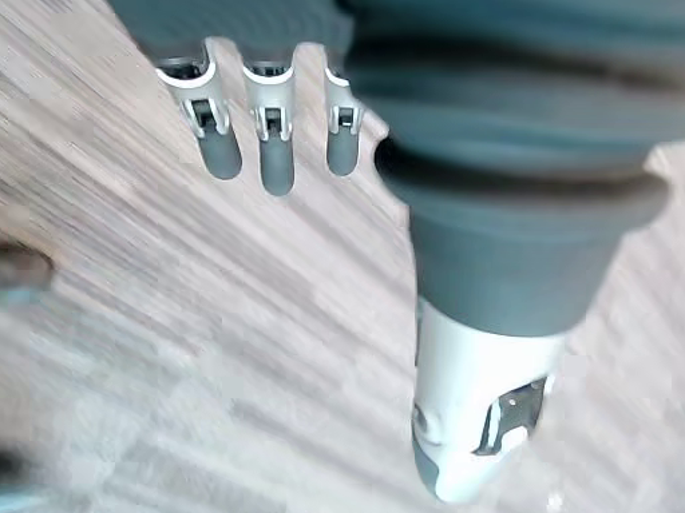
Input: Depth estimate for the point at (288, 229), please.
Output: 25.9 in.
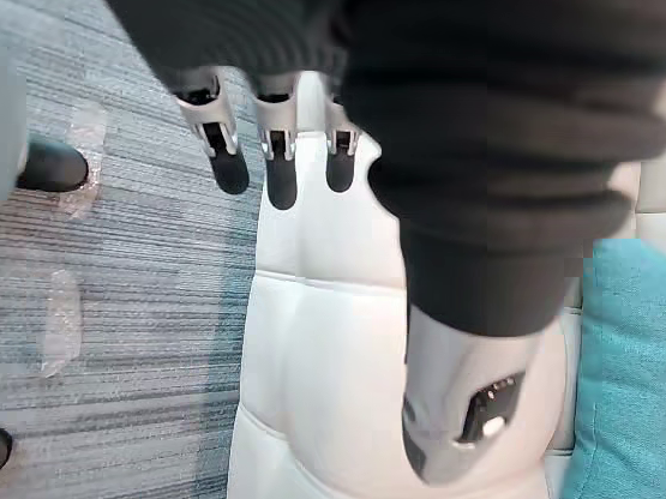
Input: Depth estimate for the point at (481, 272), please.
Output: 2.2 in.
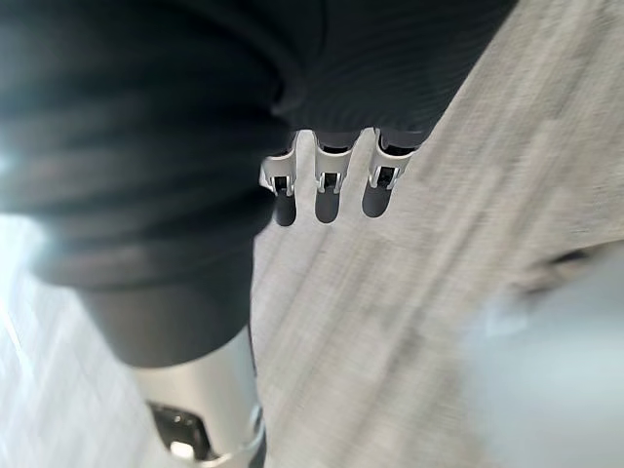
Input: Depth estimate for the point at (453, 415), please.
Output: 20.1 in.
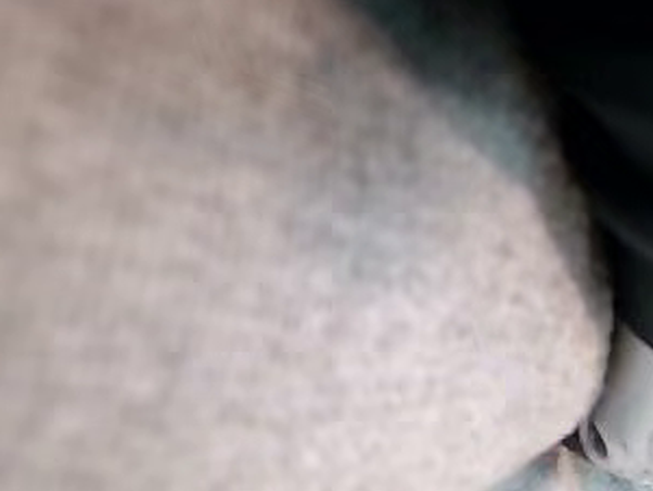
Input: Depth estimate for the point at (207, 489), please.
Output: 2.4 in.
